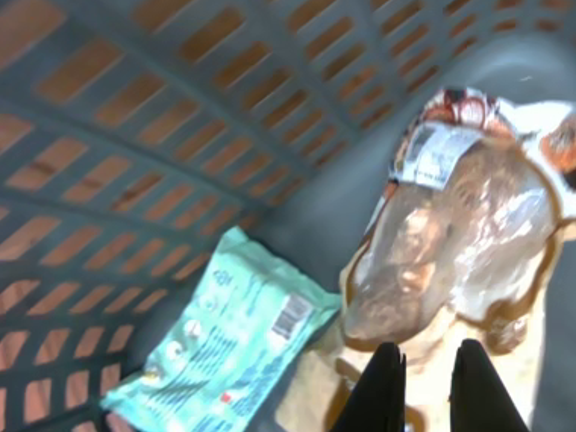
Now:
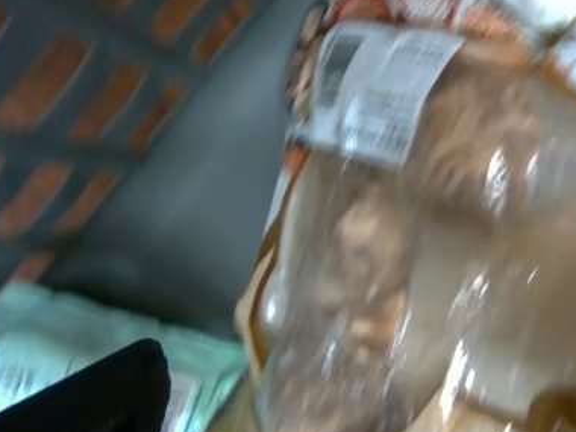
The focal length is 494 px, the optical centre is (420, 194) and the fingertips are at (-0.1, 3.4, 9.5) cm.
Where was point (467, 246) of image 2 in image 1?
[468, 232]
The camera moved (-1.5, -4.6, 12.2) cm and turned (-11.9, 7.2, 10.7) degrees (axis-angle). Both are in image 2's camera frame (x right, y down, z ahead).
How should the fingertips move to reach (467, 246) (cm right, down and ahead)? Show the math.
Same point in image 1: (468, 232)
Lens distortion: small
Corrected for the turn = (468, 232) rotated by (11.9, -7.2, -10.7) degrees = (403, 126)
Shift in y = 126 - 246 = -120 px
Pixels from centre = 126 - 194 = -68 px
Depth = (focal length · move down - pixels from centre · move ahead) / shift = (494 · (-4.6) - (-68) · 12.2) / (-120) = (-2272.4 - (-829.6)) / (-120) = -1442.8 / (-120) = 12.0 cm
Right of the camera = (x - centre x) · depth / focal length = (467 - 420) · 12.0 / 494 = 1.1 cm
Down from the camera = (y - centre y) · depth / focal length = (246 - 194) · 12.0 / 494 = 1.3 cm
From the fingertips = (right, down, depth) - fingertips = (1.1, 1.3, 12.0) - (-0.1, 3.4, 9.5) = (1.2, -2.1, 2.5) cm
Between the fingers? no
